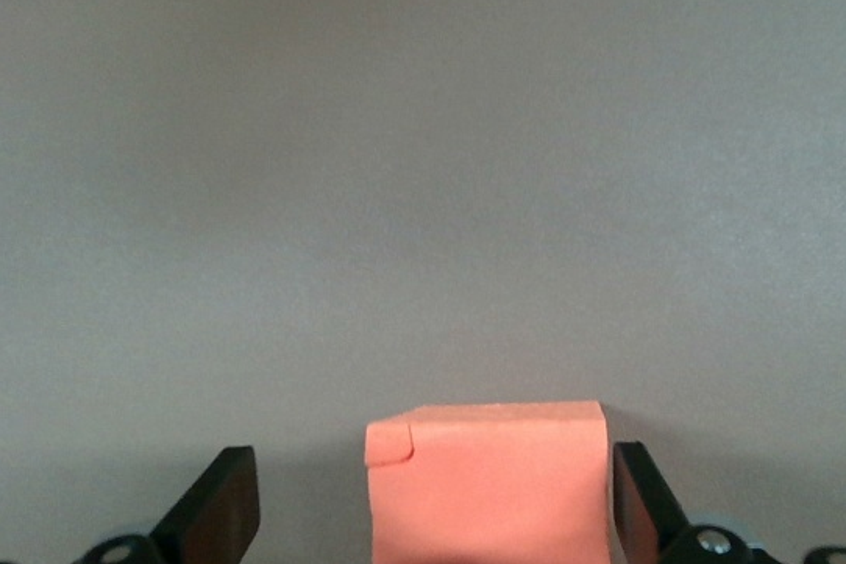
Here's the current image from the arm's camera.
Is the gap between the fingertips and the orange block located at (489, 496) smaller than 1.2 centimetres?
nope
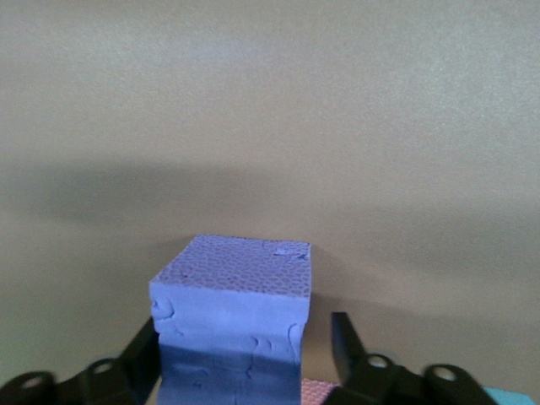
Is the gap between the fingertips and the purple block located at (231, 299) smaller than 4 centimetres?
nope
